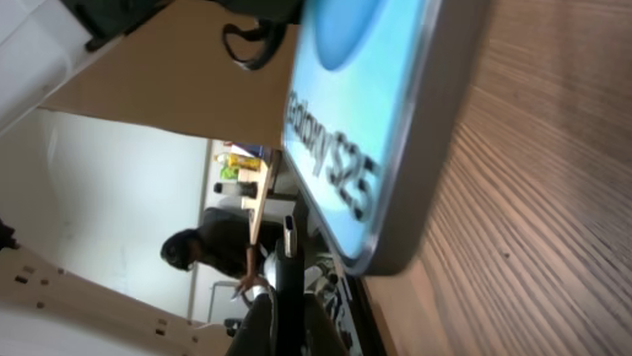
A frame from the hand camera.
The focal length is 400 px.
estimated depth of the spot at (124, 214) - 125 inches
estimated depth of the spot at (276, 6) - 4 inches
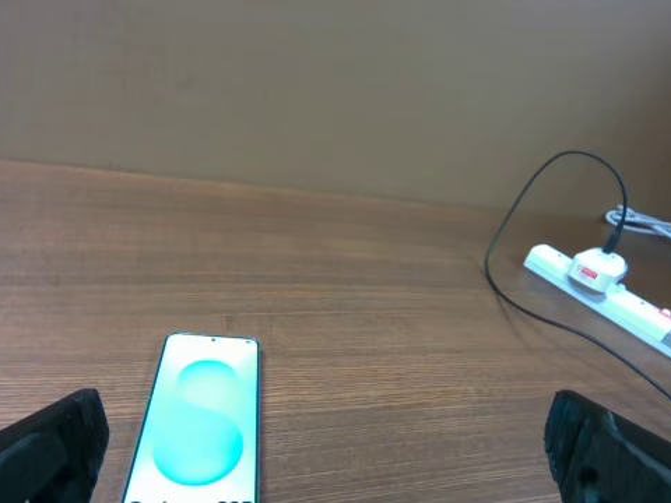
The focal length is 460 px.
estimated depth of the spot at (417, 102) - 25 inches
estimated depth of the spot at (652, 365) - 18 inches
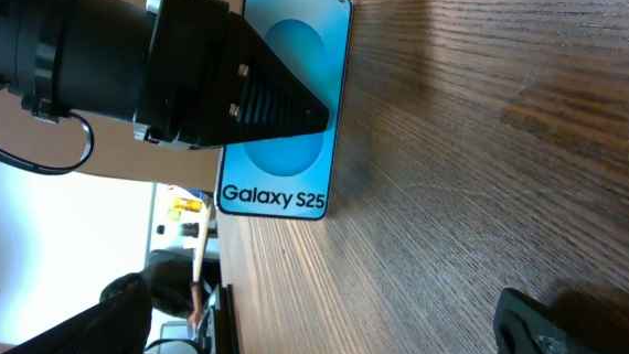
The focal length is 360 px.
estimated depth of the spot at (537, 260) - 4 inches
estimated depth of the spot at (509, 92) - 4 inches
